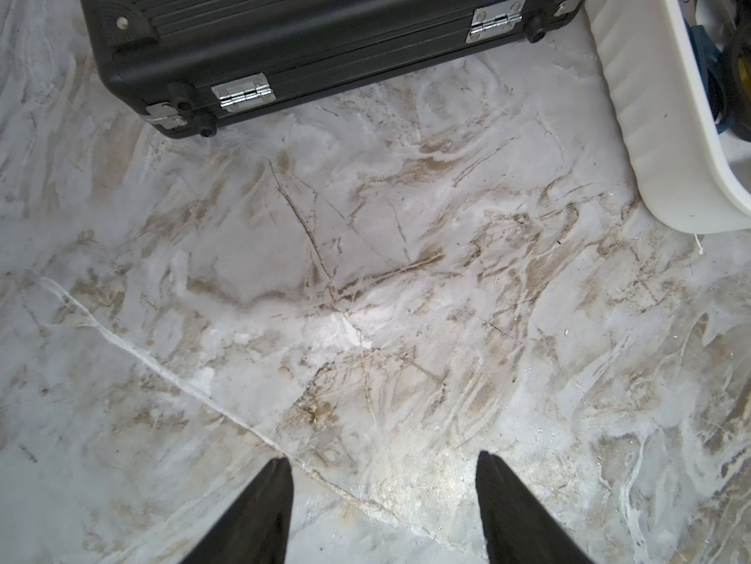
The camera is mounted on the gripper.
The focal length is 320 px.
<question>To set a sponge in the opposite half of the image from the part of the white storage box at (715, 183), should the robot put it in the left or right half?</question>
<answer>left</answer>
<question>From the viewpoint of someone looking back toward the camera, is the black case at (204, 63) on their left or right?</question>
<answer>right</answer>
